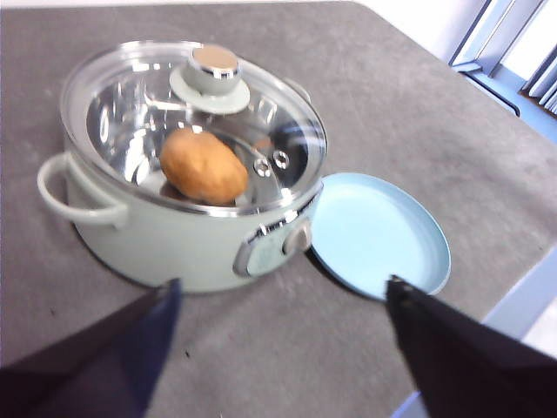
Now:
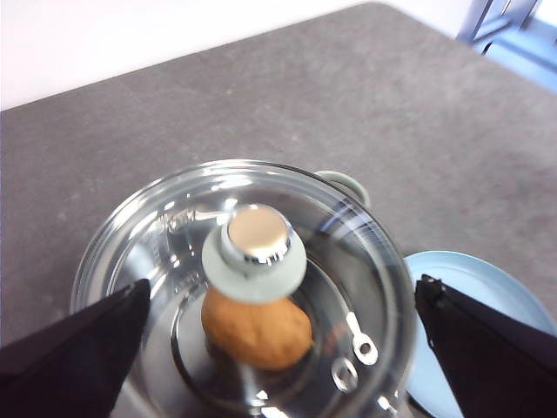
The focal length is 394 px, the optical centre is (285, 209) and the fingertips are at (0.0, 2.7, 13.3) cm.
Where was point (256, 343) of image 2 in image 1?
[201, 171]
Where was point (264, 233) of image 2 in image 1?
[219, 62]
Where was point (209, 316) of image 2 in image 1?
[167, 152]
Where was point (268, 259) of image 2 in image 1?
[220, 75]
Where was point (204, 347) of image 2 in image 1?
[157, 188]
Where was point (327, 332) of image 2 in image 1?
[257, 184]
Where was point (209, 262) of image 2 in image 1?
[175, 83]
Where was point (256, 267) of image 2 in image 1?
[210, 82]
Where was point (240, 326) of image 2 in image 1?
[191, 155]
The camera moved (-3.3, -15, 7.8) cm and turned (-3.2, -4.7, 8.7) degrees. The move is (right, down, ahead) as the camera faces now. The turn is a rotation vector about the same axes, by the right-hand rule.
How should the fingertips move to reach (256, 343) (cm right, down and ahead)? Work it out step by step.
Same point in image 1: (201, 171)
Lens distortion: small
Without the rotation = (201, 171) rotated by (3.2, 4.7, -8.7) degrees = (227, 160)
Shift in y = 160 - 343 = -183 px
Pixels from centre = 160 - 209 = -49 px
Depth = (focal length * move down - pixels from centre * move ahead) / shift = (394 * (-15) - (-49) * 7.8) / (-183) = (-5910 - (-382.2)) / (-183) = -5527.8 / (-183) = 30.2 cm
Right of the camera = (x - centre x) * depth / focal length = (256 - 285) * 30.2 / 394 = -2.2 cm
Down from the camera = (y - centre y) * depth / focal length = (343 - 209) * 30.2 / 394 = 10.3 cm
From the fingertips = (right, down, depth) - fingertips = (-2.2, 10.3, 30.2) - (0.0, 2.7, 13.3) = (-2.2, 7.6, 16.9) cm
Would the fingertips close on that exact spot? no
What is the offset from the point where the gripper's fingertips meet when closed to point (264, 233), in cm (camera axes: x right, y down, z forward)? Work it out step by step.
Same point in image 1: (219, 62)
Lens distortion: small
Without the rotation = (219, 62) rotated by (3.2, 4.7, -8.7) degrees = (227, 48)
Shift in y = 48 - 233 = -185 px
Pixels from centre = 48 - 209 = -161 px
Depth = (focal length * move down - pixels from centre * move ahead) / shift = (394 * (-15) - (-161) * 7.8) / (-185) = (-5910 - (-1255.8)) / (-185) = -4654.2 / (-185) = 25.2 cm
Right of the camera = (x - centre x) * depth / focal length = (264 - 285) * 25.2 / 394 = -1.3 cm
Down from the camera = (y - centre y) * depth / focal length = (233 - 209) * 25.2 / 394 = 1.5 cm
From the fingertips = (right, down, depth) - fingertips = (-1.3, 1.5, 25.2) - (0.0, 2.7, 13.3) = (-1.3, -1.2, 11.9) cm
Would the fingertips close on that exact spot? no
